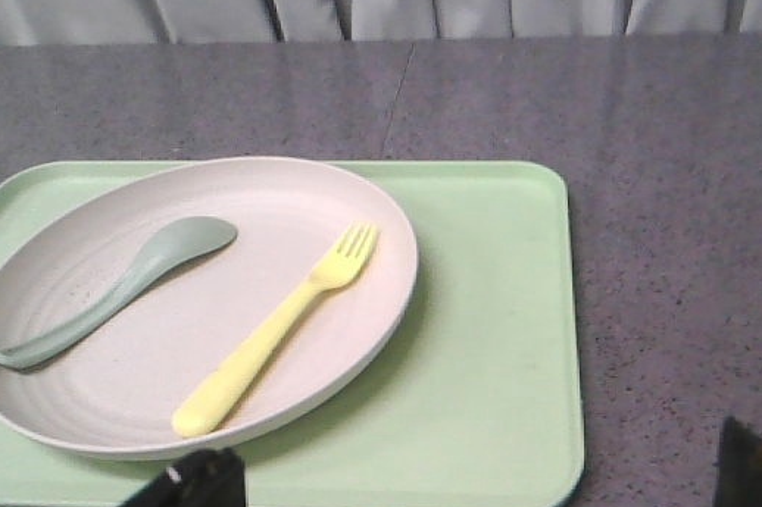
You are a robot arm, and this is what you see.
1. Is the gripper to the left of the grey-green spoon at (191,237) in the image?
no
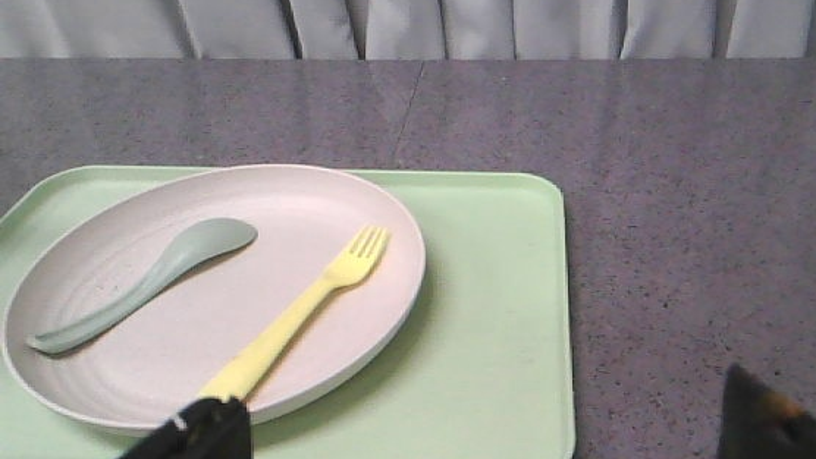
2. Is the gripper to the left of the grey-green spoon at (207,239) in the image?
no
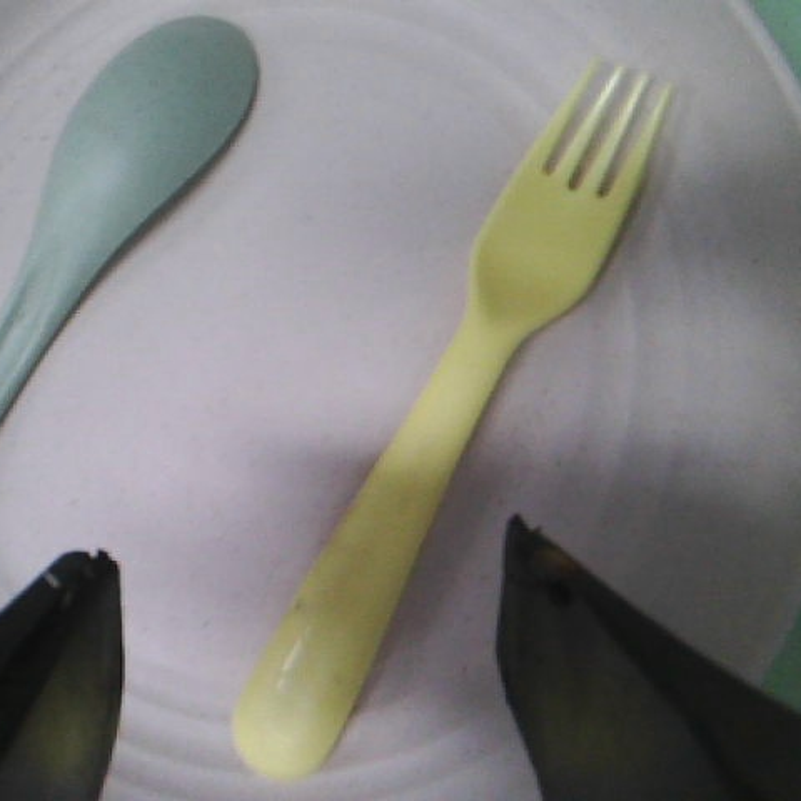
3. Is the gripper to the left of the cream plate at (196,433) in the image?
no
